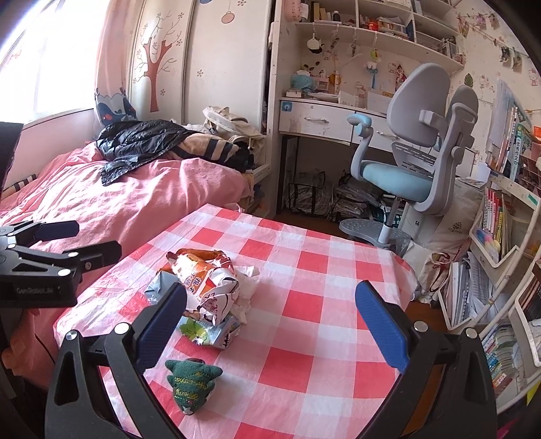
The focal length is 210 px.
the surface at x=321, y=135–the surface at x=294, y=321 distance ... 102 cm
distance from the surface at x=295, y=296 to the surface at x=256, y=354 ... 12 cm
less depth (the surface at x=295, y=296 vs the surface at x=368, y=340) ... The surface at x=368, y=340
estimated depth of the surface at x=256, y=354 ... 22 cm
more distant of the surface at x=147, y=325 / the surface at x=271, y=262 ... The surface at x=271, y=262
